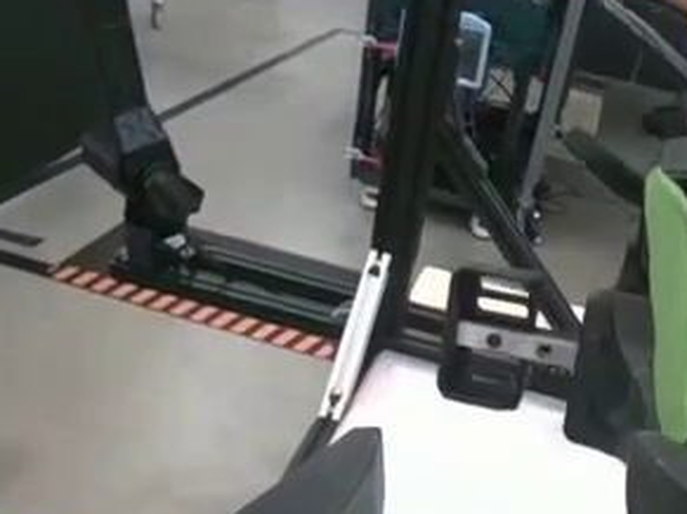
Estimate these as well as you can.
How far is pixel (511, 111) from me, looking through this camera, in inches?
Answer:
108 inches.
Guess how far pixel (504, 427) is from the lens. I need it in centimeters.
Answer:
64 centimeters.
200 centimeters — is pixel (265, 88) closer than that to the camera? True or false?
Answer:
False.
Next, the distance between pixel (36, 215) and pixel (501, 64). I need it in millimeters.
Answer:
1612 millimeters.
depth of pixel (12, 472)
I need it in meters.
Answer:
1.66 meters.
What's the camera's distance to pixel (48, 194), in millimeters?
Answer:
2781 millimeters.
